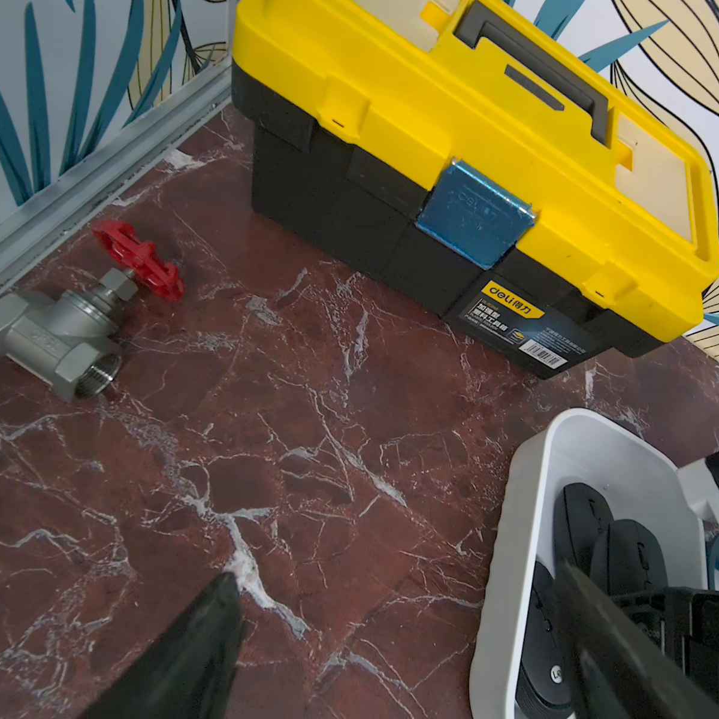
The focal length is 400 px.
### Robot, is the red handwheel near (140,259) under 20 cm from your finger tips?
No

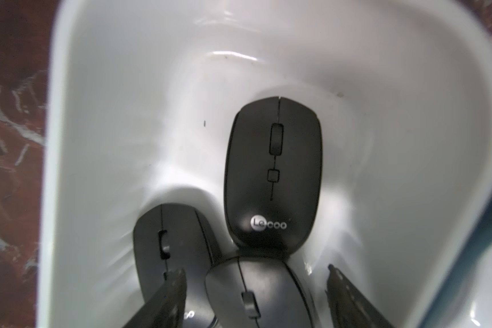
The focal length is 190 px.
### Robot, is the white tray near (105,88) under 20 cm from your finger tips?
Yes

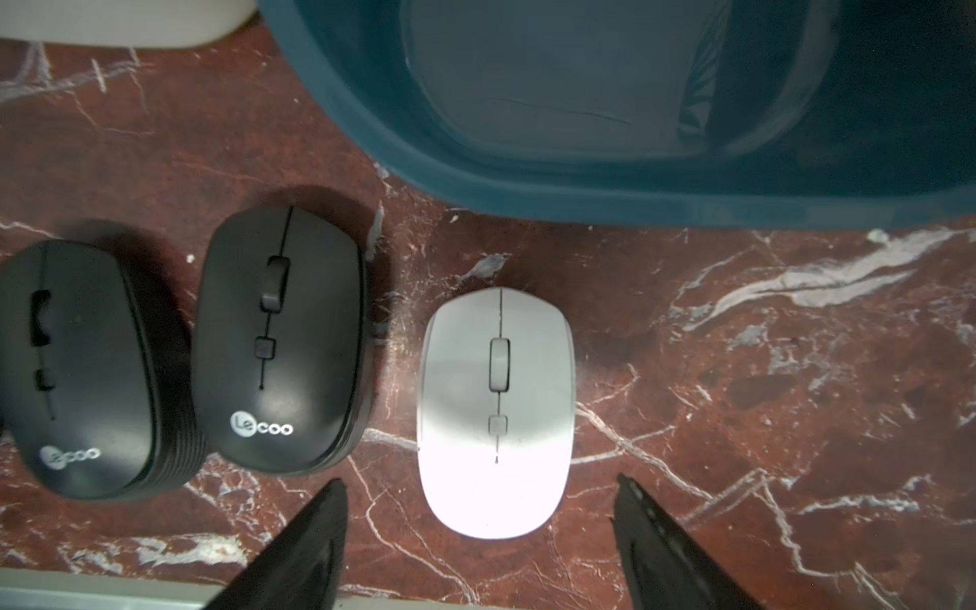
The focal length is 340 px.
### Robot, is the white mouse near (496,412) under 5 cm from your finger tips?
Yes

